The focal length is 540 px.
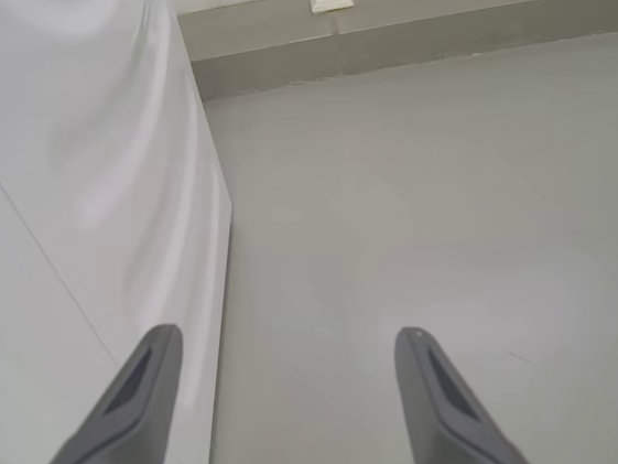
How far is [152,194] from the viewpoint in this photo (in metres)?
0.403

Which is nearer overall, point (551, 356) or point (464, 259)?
point (551, 356)

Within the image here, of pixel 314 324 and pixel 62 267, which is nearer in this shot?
pixel 62 267

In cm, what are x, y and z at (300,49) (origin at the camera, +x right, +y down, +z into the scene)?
(-1.5, -30.7, 96.3)

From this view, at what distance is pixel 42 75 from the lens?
26.4 cm

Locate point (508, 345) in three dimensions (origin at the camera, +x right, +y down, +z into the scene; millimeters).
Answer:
(180, 103, 492)

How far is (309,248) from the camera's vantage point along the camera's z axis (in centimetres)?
64.7

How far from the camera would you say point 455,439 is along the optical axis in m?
0.076

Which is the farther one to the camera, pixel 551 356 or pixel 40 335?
pixel 551 356

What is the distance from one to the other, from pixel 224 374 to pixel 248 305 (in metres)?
0.093

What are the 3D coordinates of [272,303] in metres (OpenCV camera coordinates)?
(-0.039, 0.078, 0.585)

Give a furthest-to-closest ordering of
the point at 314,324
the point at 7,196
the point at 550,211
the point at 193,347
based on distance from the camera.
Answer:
the point at 550,211
the point at 314,324
the point at 193,347
the point at 7,196

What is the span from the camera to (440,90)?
89.3 cm

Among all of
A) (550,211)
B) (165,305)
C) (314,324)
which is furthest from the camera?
(550,211)

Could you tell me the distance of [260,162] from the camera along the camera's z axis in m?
0.823

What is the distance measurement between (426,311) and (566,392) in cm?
14.5

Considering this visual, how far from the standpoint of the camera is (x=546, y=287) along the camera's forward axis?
1.764 feet

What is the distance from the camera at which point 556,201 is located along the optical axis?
25.01 inches

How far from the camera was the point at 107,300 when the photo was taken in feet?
0.961

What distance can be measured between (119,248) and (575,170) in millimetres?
561

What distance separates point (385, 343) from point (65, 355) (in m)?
0.337

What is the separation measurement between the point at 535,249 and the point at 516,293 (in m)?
0.068

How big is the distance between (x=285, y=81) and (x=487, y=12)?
0.341 meters
